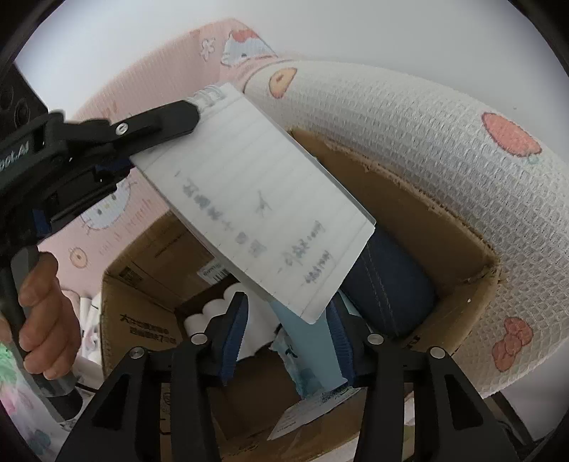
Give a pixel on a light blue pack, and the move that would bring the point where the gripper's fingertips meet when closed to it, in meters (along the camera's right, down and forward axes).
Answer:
[313,355], offset (0.022, 0.055, 0.025)

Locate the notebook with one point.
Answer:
[256, 202]

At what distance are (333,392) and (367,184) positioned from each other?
173 mm

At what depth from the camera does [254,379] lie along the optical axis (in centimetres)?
24.1

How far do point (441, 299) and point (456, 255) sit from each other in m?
0.052

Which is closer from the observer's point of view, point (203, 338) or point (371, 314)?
point (203, 338)

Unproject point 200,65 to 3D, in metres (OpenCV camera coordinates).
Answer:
(-0.184, -0.383, 0.339)

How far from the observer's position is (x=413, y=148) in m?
0.129

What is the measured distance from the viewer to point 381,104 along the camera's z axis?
138mm

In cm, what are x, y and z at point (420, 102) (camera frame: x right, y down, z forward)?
(10.1, -10.2, 11.5)

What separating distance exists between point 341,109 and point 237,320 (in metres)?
0.189

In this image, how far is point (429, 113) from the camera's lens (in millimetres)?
111

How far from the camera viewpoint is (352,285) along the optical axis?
165 mm

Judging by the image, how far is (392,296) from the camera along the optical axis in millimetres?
149

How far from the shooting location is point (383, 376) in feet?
0.183

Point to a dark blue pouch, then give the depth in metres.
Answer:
[387,288], 0.152 metres

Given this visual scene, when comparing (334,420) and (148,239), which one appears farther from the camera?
(148,239)

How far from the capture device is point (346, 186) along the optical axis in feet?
0.637

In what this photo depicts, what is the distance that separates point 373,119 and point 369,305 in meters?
0.148

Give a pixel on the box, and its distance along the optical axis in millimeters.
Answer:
(408, 220), 144 millimeters
